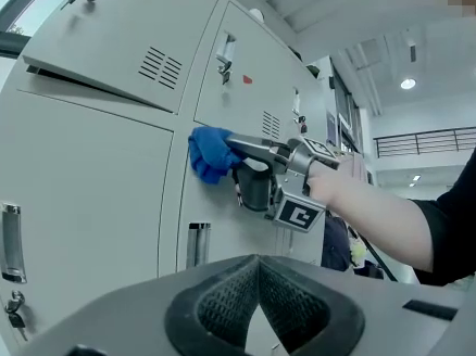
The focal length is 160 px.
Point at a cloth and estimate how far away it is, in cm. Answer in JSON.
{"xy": [210, 152], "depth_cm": 22.6}
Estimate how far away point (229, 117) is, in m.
0.34
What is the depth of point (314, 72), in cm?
66.1
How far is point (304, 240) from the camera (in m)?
0.53
